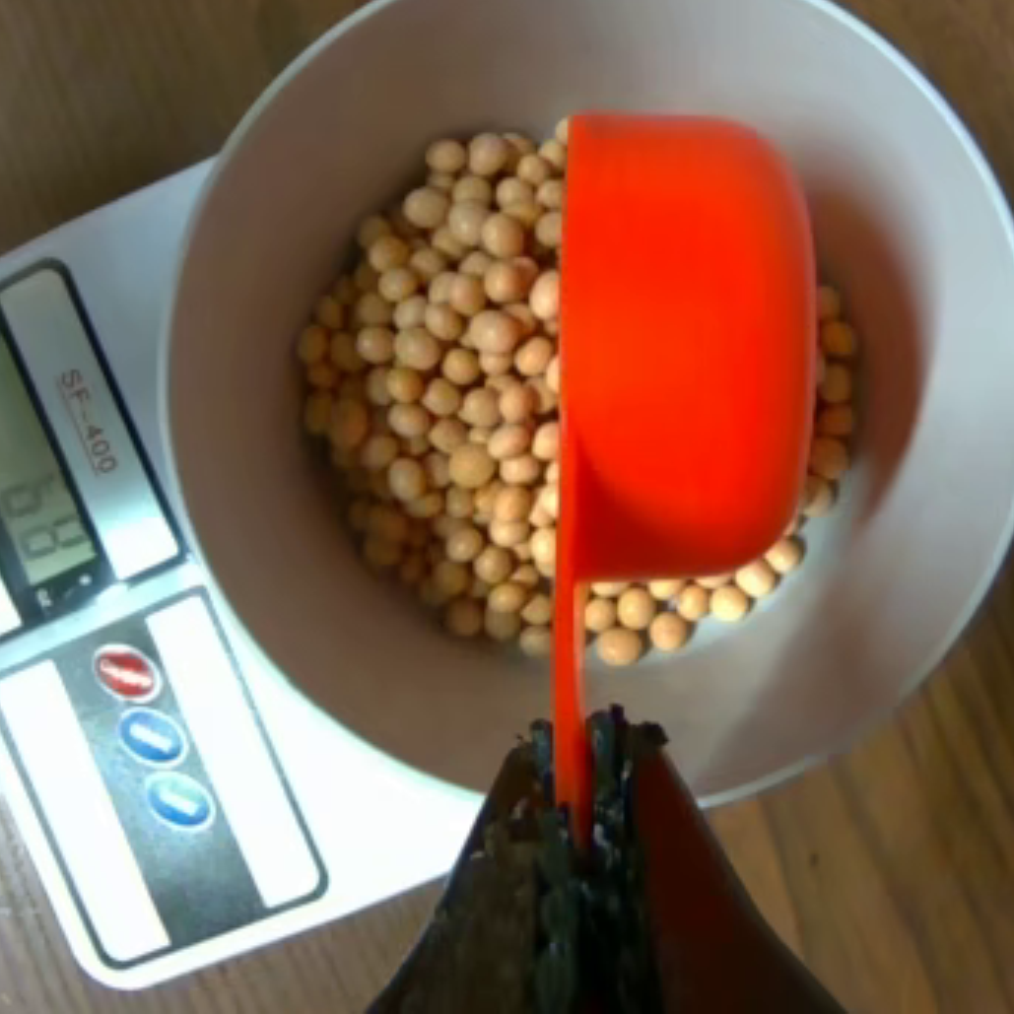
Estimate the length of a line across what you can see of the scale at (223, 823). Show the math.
Physical size ~ 15.1 cm
Edge pixels: (9, 255), (297, 932)
Size in pixels = sqrt((297 - 9)**2 + (932 - 255)**2) = 736 px
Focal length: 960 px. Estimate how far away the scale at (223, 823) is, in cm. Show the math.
Distance from the camera = focal length * physical size / size in pixels = 960 * 15.1 / 736 = 19.7 cm
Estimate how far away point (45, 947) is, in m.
0.216
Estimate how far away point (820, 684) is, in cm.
14.1
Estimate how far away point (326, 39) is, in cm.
12.7
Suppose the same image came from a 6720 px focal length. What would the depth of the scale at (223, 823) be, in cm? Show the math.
Distance from the camera = focal length * physical size / size in pixels = 6720 * 15.1 / 736 = 137.9 cm
